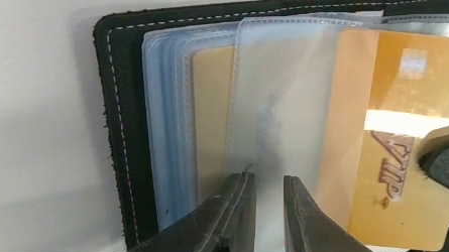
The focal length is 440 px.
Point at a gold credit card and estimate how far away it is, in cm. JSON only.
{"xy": [409, 89], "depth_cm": 15.4}
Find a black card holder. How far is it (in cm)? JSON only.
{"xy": [121, 28], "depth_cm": 12.1}
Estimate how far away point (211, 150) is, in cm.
14.2
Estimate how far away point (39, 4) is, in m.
0.11
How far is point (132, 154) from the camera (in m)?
0.14
